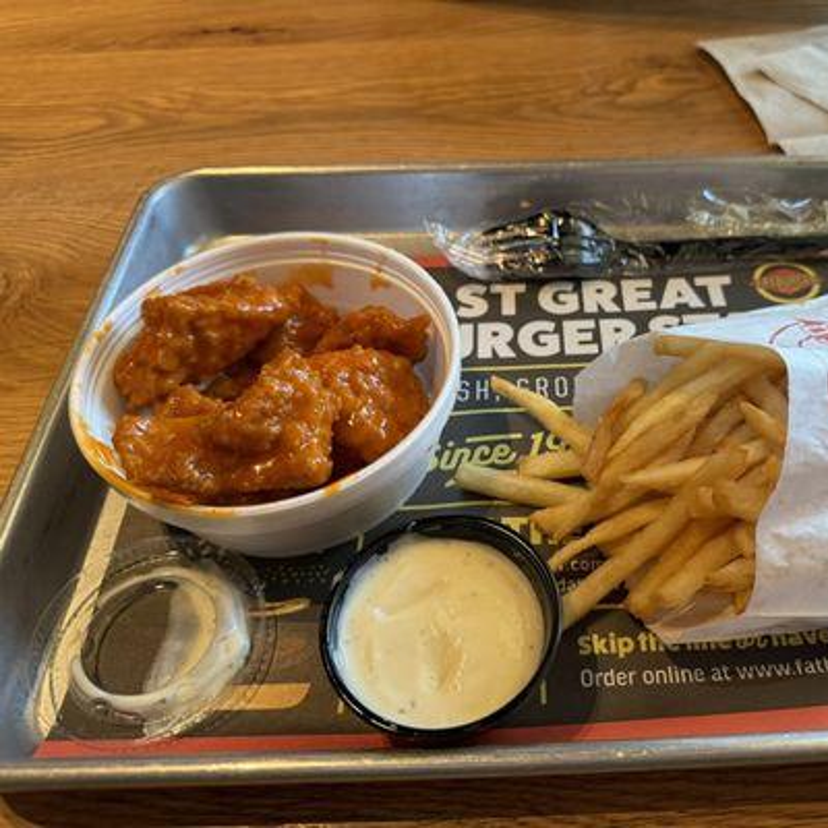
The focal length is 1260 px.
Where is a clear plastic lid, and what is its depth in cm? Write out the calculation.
Location: (154, 644)
Opposite edges: (36, 711), (259, 584)
Size in pixels = √((259 - 36)² + (711 - 584)²) = 257 px
Physical size ≈ 7.8 cm
Depth = focal length · physical size / size in pixels = 1260 · 7.8 / 257 = 38.2 cm
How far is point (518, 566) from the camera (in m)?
0.378
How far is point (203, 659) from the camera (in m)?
0.376
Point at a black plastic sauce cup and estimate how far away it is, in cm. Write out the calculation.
Location: (456, 533)
Opposite edges: (350, 706), (526, 543)
Size in pixels = √((526 - 350)² + (706 - 543)²) = 240 px
Physical size ≈ 7.2 cm
Depth = focal length · physical size / size in pixels = 1260 · 7.2 / 240 = 37.8 cm
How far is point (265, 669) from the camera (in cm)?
38.0
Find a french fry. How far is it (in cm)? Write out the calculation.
Location: (644, 541)
Opposite edges: (564, 622), (742, 452)
Size in pixels = √((742 - 564)² + (622 - 452)²) = 246 px
Physical size ≈ 7.4 cm
Depth = focal length · physical size / size in pixels = 1260 · 7.4 / 246 = 37.9 cm
